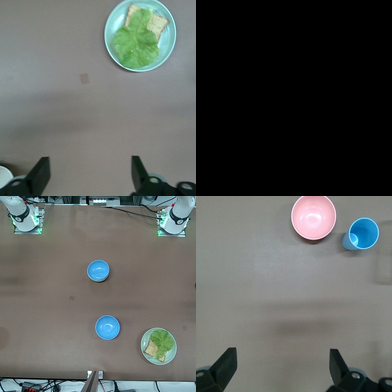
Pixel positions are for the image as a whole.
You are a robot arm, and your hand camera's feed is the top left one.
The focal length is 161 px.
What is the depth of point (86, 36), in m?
0.47
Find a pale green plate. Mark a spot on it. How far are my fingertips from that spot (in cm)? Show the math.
Where the fingertips would meet: pixel (91, 161), depth ≈ 16.4 cm
Pale green plate: pixel (169, 45), depth ≈ 45.6 cm
Ahead = object depth - fingertip depth = 45.6 - 16.4 = 29.2 cm
Right of the fingertips ≈ 20.7 cm
Down from the fingertips ≈ -22.2 cm
Total distance = √(ahead² + right² + down²) = √(29.2² + 20.7² + (-22.2)²) = 42.1 cm
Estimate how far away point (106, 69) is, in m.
0.48
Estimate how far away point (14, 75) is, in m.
0.48
